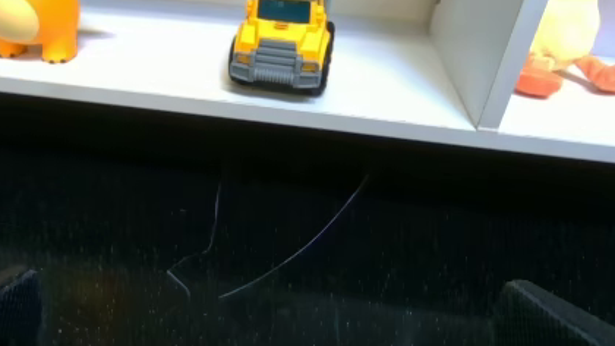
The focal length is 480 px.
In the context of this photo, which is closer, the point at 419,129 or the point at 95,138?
the point at 419,129

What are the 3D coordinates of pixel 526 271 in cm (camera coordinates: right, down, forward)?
(14.3, 6.5, 33.7)

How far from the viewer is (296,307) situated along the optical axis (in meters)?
0.287

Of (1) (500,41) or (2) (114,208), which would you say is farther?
(2) (114,208)

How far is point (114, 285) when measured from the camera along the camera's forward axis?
27.9 cm

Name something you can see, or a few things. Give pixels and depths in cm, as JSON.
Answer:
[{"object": "yellow truck", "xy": [283, 27], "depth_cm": 28.2}, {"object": "white shelf", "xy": [151, 78], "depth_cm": 30.9}]

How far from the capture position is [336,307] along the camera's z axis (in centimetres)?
29.1

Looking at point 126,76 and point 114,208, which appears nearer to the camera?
point 126,76

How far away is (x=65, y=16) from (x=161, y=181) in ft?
0.457

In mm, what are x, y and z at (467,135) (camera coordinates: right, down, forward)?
(97, -23, 305)

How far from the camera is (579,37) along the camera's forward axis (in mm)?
354

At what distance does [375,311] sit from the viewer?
29.2 centimetres

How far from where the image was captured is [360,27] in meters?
0.434

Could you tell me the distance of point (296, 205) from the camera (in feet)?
1.193

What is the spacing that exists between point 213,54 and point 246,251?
148mm

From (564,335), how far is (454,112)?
0.248m

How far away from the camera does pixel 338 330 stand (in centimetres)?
27.8

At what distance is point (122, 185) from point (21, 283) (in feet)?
0.939
